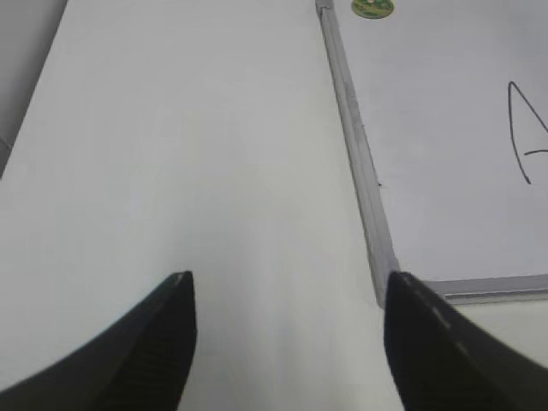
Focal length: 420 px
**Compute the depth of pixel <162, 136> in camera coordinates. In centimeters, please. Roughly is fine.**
47 centimeters.

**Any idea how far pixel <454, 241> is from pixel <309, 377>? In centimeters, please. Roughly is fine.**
17 centimeters.

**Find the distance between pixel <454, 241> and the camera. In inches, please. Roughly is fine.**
15 inches.

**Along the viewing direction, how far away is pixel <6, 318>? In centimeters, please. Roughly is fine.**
35 centimeters.

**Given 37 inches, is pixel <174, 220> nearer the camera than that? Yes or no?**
Yes.

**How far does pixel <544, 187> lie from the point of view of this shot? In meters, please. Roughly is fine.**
0.40 meters.

